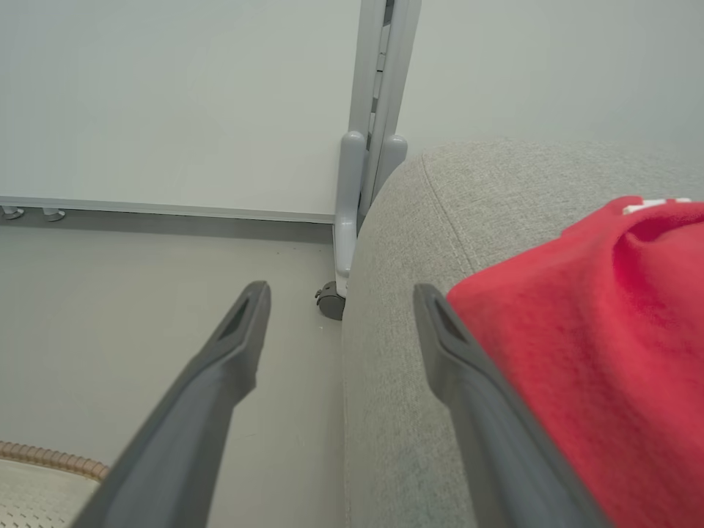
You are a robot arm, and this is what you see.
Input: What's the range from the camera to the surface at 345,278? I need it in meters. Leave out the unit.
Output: 0.570
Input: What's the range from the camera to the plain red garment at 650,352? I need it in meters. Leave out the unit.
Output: 0.084
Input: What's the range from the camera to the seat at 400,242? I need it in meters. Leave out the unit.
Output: 0.250
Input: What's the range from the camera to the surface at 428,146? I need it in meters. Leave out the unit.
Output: 0.608
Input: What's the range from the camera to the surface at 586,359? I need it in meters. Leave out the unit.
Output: 0.093
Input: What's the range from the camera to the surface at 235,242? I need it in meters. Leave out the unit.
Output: 0.702
